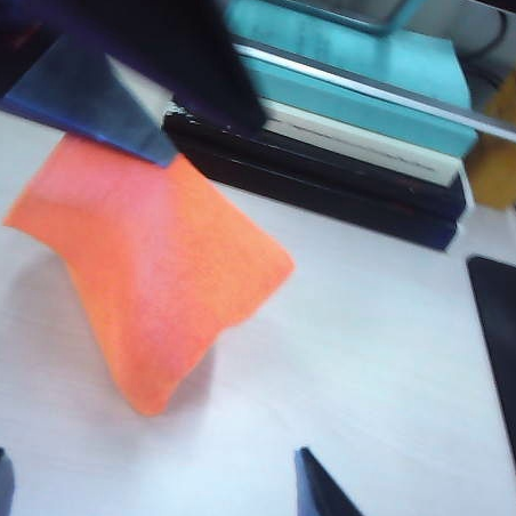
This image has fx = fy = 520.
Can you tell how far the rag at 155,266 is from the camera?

approx. 10 inches

